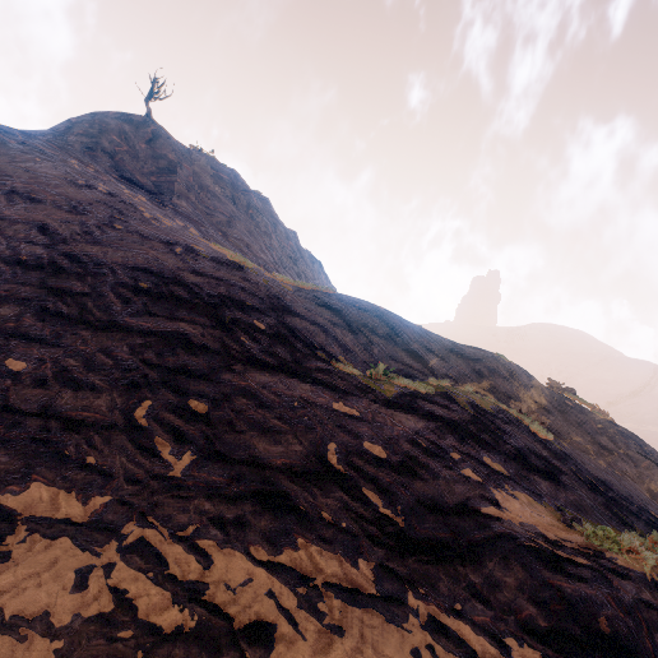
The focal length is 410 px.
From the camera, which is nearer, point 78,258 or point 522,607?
point 522,607

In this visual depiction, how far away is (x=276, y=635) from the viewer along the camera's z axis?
3284mm

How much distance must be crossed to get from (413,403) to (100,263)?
871 centimetres

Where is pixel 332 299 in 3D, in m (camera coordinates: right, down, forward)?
(0.11, -1.03, 14.45)

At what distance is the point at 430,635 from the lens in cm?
375

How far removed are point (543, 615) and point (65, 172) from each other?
2089 cm

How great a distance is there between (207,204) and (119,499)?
27.4 meters

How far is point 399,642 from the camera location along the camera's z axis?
359cm

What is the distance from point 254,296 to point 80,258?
15.0 feet

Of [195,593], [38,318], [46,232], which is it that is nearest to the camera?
[195,593]

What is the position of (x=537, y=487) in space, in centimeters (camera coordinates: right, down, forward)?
(396, 303, 768)

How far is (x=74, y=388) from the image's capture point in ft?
20.8

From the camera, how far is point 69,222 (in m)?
12.7

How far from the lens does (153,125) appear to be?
29.8 metres

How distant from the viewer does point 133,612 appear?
10.4 ft

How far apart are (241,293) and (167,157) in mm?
22276

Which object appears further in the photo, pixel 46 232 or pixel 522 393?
pixel 522 393

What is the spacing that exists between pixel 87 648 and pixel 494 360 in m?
15.3

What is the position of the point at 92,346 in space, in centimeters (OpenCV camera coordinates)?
(-440, 33, 752)

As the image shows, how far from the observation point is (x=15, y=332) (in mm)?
7379

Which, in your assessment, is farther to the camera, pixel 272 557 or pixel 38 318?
pixel 38 318

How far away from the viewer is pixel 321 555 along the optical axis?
4360 mm

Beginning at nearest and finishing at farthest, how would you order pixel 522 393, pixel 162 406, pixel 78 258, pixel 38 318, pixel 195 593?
1. pixel 195 593
2. pixel 162 406
3. pixel 38 318
4. pixel 78 258
5. pixel 522 393
